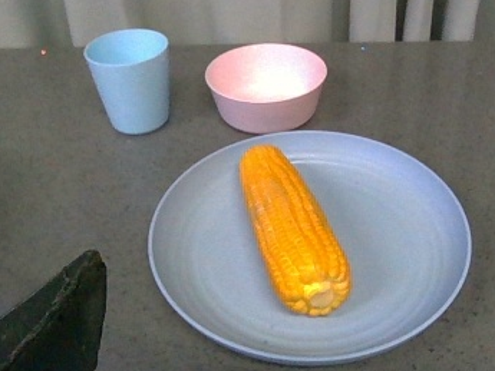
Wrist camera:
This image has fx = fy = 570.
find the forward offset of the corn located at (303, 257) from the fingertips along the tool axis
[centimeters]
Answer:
Roughly 19.1 cm.
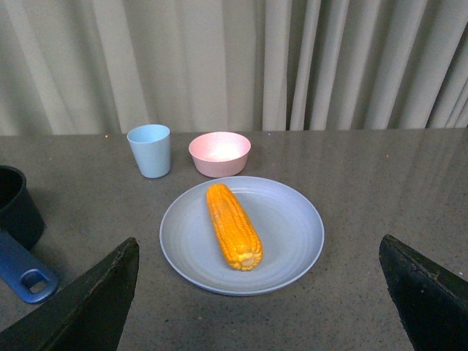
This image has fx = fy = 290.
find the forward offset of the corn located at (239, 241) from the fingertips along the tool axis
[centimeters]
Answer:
Roughly 19.0 cm.
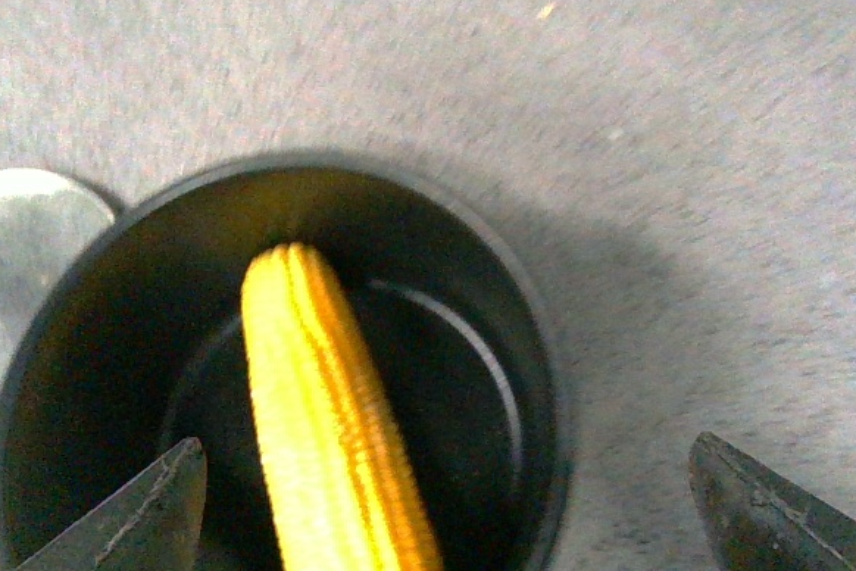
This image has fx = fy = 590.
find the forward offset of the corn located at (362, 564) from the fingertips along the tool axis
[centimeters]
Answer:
Roughly 3.9 cm.
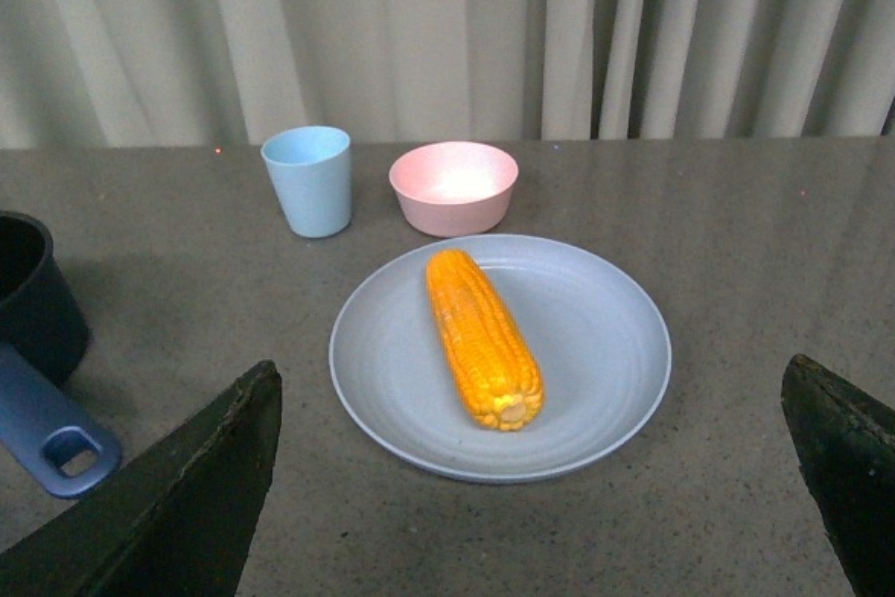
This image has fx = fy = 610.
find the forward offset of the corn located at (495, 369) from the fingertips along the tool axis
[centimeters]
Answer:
Roughly 19.1 cm.
